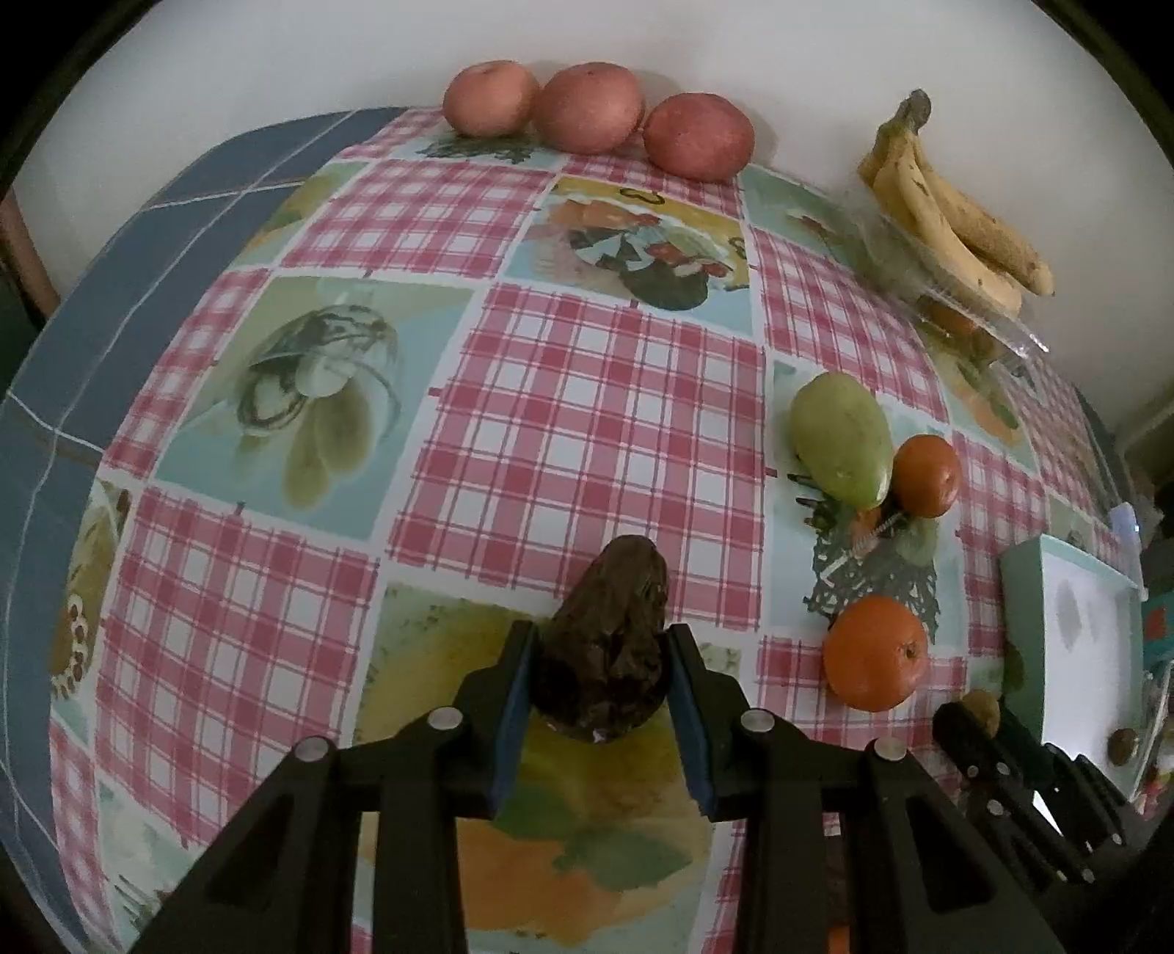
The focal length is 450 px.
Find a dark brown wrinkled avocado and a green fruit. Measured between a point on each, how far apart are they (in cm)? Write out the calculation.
Dark brown wrinkled avocado: pixel (601, 674), depth ≈ 9.2 cm
Green fruit: pixel (841, 439), depth ≈ 14.0 cm
Gap in the image plane ≈ 10.5 cm
Depth gap = 14.0 - 9.2 = 4.8 cm
Distance = √(gap in the image plane² + depth gap²) = √(10.5² + 4.8²) = 11.5 cm
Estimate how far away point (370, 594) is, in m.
0.12
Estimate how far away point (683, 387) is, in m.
0.17
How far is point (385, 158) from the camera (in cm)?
21.3
